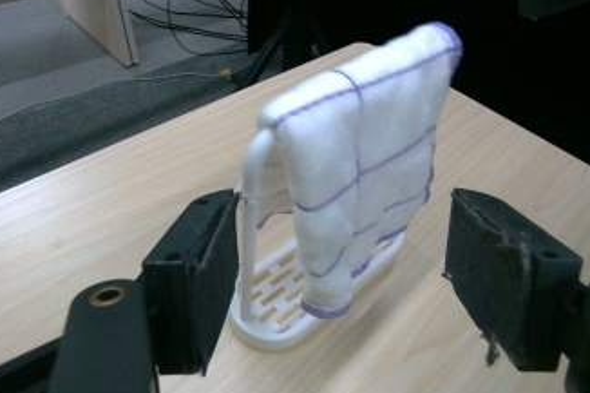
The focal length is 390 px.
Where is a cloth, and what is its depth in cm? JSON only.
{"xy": [352, 122], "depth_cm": 16.7}
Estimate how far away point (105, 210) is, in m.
0.34
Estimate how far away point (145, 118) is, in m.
1.37
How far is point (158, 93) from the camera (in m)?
1.48
